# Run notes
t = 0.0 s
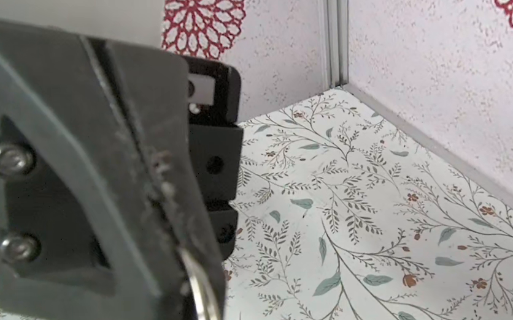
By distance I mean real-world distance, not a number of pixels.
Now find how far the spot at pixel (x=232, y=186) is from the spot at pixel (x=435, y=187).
roughly 16.8 inches

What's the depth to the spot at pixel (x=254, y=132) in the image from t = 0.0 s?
roughly 26.8 inches

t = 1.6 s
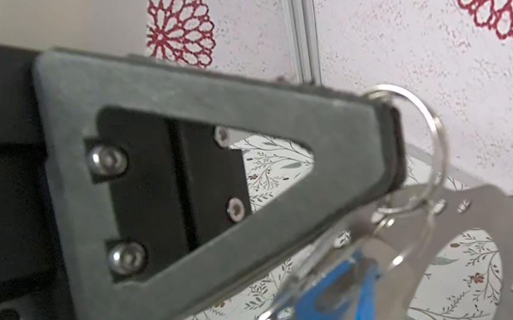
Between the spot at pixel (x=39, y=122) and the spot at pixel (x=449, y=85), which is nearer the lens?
the spot at pixel (x=39, y=122)

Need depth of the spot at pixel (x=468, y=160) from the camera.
roughly 21.4 inches

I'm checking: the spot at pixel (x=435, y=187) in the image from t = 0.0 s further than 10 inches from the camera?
yes

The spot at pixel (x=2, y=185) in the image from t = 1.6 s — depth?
roughly 4.0 inches

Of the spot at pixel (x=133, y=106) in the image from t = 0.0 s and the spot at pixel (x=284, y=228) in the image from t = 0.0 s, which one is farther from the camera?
the spot at pixel (x=284, y=228) in the image from t = 0.0 s

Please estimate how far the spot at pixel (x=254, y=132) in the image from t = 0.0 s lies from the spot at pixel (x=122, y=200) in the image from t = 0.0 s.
roughly 23.9 inches

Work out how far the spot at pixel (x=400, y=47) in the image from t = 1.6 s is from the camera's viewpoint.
roughly 23.2 inches

